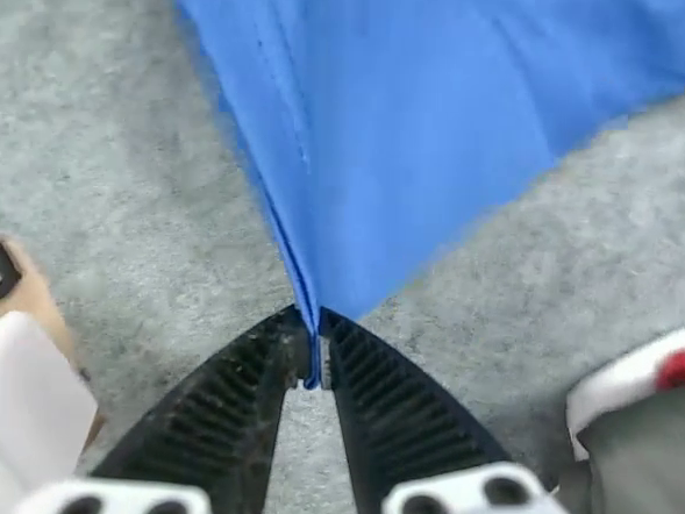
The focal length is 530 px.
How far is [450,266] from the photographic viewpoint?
19.8cm

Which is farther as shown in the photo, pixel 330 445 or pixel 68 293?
pixel 330 445

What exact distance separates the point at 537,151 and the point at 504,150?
1.4 centimetres

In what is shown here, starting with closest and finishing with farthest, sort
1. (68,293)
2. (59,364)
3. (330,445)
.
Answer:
1. (59,364)
2. (68,293)
3. (330,445)

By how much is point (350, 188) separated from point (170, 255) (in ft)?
0.212

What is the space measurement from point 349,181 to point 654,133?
113mm

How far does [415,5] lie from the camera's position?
153 mm

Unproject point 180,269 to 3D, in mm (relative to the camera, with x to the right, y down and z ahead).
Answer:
(-55, 4, 180)

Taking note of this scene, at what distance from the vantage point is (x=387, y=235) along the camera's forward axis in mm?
181

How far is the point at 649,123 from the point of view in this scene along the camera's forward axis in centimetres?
18.8

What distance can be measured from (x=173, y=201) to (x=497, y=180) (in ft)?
0.356

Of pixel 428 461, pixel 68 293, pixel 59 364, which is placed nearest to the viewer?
pixel 428 461

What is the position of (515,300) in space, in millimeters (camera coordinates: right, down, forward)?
(69, 17, 209)

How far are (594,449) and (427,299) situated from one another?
0.241 feet

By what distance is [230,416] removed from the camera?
3.80 inches

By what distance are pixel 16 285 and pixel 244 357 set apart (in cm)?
10.5

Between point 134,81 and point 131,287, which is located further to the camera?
point 131,287

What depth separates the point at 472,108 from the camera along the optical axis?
0.168 metres

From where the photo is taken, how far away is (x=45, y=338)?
0.147 m

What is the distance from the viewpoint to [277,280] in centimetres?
18.8

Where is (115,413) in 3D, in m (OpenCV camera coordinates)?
(-0.084, 0.058, 0.196)

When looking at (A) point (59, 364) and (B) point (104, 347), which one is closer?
(A) point (59, 364)

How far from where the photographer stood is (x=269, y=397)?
0.106m
